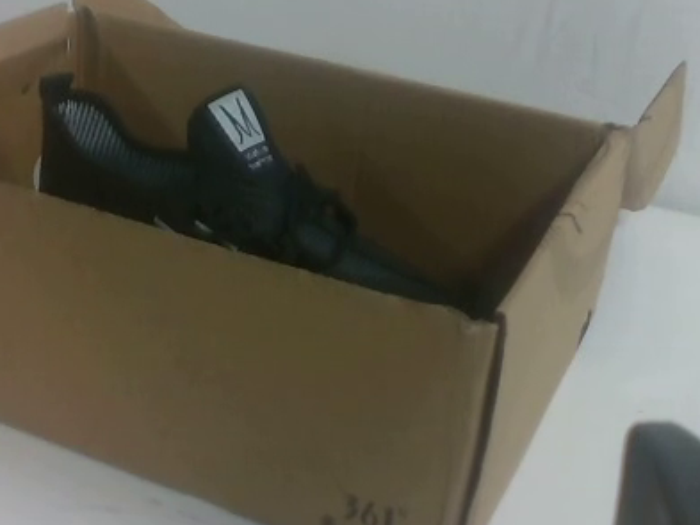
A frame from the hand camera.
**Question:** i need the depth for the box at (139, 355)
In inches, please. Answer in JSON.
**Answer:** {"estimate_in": 15.9}

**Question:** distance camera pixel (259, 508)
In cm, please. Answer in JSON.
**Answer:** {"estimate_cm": 41.6}

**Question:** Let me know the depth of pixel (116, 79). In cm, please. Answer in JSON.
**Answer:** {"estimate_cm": 61.4}

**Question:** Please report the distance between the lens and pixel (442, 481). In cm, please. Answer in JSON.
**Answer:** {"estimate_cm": 37.3}

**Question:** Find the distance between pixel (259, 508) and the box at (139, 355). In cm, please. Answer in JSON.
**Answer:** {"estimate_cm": 7.7}

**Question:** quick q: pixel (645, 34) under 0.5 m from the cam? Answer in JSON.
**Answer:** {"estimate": false}

